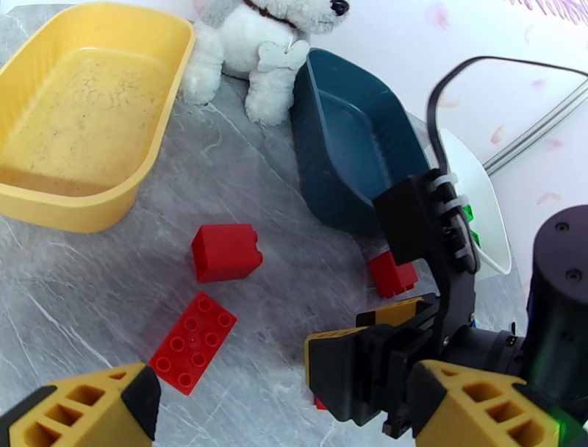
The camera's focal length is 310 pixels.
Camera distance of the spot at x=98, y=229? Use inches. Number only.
7.3
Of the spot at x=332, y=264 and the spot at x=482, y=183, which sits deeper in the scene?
spot at x=482, y=183
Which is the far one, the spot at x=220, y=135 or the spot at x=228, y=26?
spot at x=220, y=135
